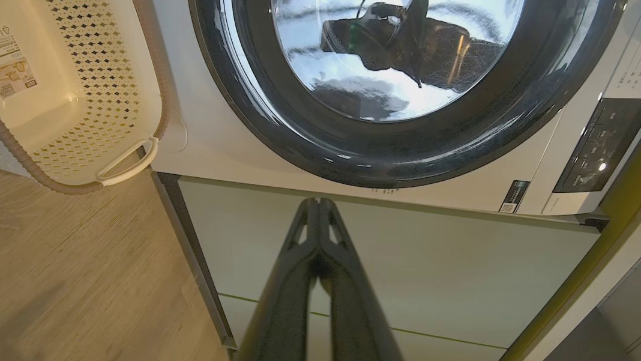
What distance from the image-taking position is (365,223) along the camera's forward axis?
1.831 feet

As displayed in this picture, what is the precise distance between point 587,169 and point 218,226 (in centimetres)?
67.9

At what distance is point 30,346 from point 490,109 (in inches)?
29.90

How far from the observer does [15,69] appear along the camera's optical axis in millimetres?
360

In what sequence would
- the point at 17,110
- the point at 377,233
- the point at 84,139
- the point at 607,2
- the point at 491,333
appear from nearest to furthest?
the point at 607,2, the point at 17,110, the point at 84,139, the point at 377,233, the point at 491,333

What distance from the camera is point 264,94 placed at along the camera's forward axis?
415mm

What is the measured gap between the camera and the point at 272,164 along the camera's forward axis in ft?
1.725

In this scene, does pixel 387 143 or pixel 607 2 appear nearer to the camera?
pixel 607 2

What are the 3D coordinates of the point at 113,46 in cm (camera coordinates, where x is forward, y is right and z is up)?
(42.0, -31.0, 20.0)

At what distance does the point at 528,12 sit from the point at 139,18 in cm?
50.3

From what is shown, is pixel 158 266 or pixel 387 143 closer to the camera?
pixel 387 143

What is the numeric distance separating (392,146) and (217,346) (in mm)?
1050

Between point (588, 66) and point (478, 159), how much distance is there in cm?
16.0

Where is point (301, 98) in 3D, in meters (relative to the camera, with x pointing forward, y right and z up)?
(0.432, -0.028, 0.121)

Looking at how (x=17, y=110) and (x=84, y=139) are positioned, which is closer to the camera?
(x=17, y=110)

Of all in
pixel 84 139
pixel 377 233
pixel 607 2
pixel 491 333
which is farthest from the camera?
pixel 491 333

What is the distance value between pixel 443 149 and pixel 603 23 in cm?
22.3

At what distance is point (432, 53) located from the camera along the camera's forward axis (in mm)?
378

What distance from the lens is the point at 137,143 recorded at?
43.4 centimetres

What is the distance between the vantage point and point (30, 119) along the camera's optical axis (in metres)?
0.389

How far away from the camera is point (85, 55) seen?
427mm

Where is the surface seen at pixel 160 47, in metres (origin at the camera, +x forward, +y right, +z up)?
(0.445, -0.251, 0.209)

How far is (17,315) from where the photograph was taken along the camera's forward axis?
1.343ft
